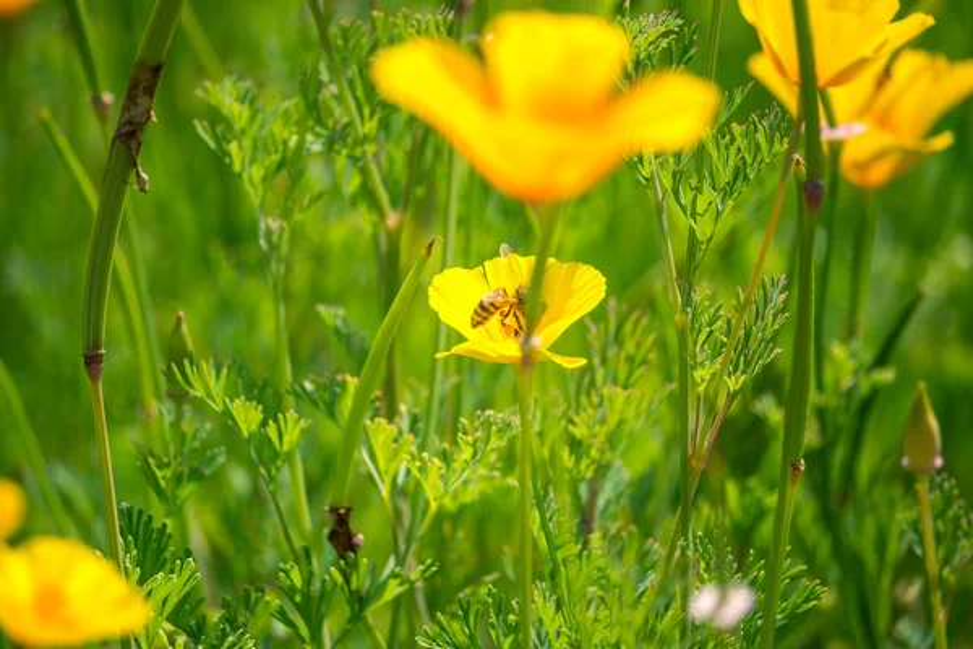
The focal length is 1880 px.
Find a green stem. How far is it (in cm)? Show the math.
Location: (683, 393)
Endpoints: (654, 159), (686, 640)
Size in pixels = sqrt((686 - 654)^2 + (640 - 159)^2) = 482 px
Real size ≈ 10.7 cm
Distance from the camera = focal length * real size / size in pixels = 1880 * 10.7 / 482 = 41.7 cm
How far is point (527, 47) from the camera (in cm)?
32.3
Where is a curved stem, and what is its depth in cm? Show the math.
Location: (107, 474)
Endpoints: (94, 378), (122, 573)
Size in pixels = sqrt((122 - 94)^2 + (573 - 378)^2) = 197 px
Real size ≈ 4.2 cm
Distance from the camera = focal length * real size / size in pixels = 1880 * 4.2 / 197 = 40.1 cm
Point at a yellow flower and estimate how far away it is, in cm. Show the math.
Location: (544, 103)
Endpoints: (375, 83), (712, 119)
Size in pixels = sqrt((712 - 375)^2 + (119 - 83)^2) = 339 px
Real size ≈ 5.7 cm
Distance from the camera = focal length * real size / size in pixels = 1880 * 5.7 / 339 = 31.6 cm
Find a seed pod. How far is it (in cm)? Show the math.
Location: (921, 435)
Endpoints: (920, 382), (921, 472)
Size in pixels = sqrt((921 - 920)^2 + (472 - 382)^2) = 90 px
Real size ≈ 2.2 cm
Distance from the camera = focal length * real size / size in pixels = 1880 * 2.2 / 90 = 46.0 cm
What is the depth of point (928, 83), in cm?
55.6
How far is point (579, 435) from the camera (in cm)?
47.2
